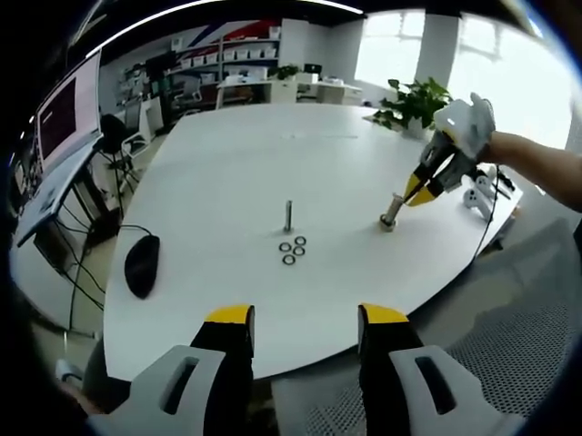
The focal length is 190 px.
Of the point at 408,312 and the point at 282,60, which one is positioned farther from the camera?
the point at 282,60

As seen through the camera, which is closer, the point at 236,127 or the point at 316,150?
the point at 316,150

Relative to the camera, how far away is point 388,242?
318mm

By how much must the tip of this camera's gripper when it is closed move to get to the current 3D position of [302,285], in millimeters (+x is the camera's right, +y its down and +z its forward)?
(2, 38, 130)

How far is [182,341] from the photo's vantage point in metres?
0.17

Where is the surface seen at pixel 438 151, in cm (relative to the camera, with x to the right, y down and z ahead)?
(20.5, -10.5, 22.2)

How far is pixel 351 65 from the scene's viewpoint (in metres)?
3.27

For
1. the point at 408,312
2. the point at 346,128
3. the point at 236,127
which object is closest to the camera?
the point at 408,312

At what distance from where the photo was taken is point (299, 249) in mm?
297

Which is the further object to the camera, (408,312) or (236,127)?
(236,127)

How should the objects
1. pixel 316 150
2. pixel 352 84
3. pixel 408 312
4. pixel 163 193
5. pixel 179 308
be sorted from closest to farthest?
pixel 179 308 < pixel 408 312 < pixel 163 193 < pixel 316 150 < pixel 352 84

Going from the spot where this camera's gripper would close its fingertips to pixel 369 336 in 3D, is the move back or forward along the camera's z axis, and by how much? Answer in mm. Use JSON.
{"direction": "back", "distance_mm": 55}

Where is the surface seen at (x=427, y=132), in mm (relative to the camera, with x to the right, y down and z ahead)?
(771, -550, 908)

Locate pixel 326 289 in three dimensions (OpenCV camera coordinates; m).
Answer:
(0.033, 0.094, 0.252)

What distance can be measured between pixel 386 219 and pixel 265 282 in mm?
234

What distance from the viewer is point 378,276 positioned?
10.62 inches

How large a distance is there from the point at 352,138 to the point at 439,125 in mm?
519

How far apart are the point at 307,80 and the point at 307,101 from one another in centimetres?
117.5

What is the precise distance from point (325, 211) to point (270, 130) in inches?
17.94

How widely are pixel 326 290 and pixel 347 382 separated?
13.2cm

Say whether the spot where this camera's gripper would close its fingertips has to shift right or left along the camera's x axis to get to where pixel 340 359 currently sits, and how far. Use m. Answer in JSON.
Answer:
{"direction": "right", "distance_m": 0.048}

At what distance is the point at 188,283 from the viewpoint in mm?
234

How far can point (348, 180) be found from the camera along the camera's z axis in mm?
443

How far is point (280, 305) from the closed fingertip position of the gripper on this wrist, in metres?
0.12

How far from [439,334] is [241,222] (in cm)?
38.1

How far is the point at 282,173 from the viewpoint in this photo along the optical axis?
443mm

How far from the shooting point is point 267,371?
0.17m
